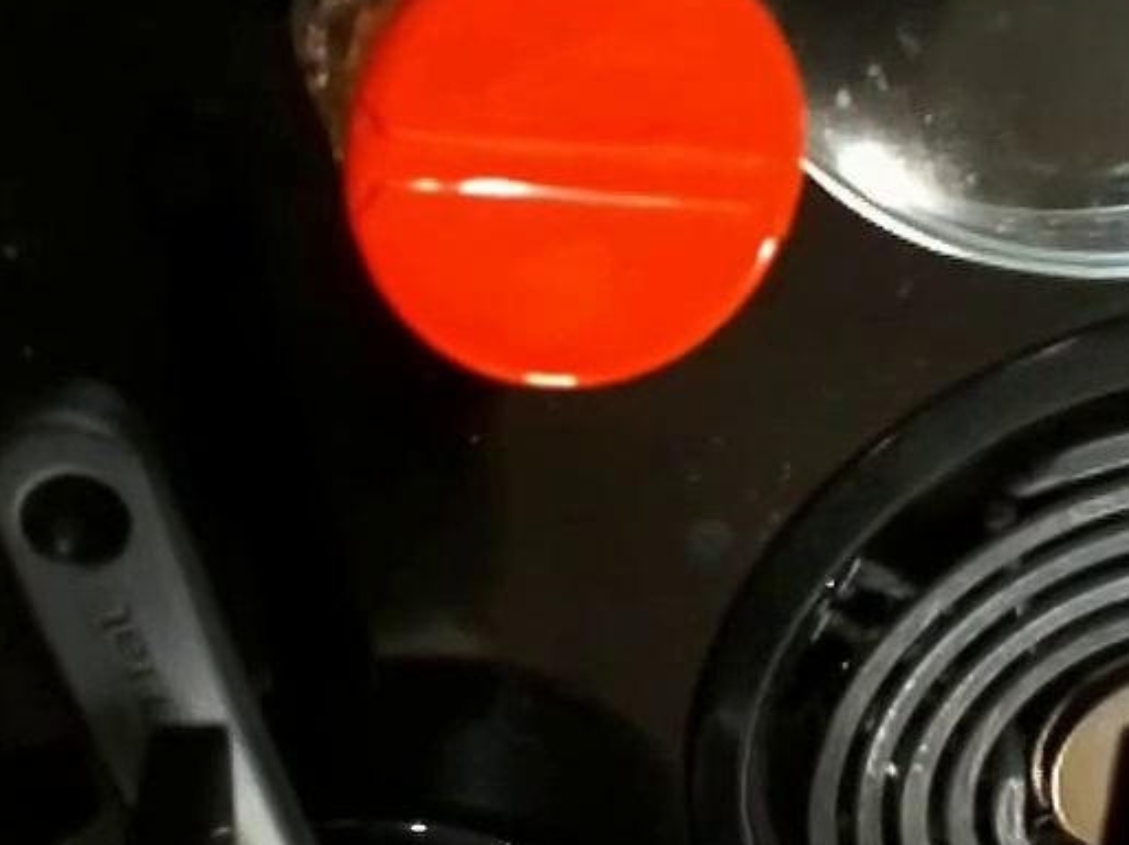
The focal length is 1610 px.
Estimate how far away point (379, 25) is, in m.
0.192
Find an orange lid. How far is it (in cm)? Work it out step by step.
Location: (577, 113)
Endpoints: (355, 96), (793, 206)
Apparent size = √((793 − 355)² + (206 − 96)²) = 452 px
Actual size ≈ 5.4 cm
Distance = focal length × actual size ÷ apparent size = 1610 × 5.4 ÷ 452 = 19.2 cm
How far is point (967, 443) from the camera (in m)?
0.370
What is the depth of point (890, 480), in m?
0.376
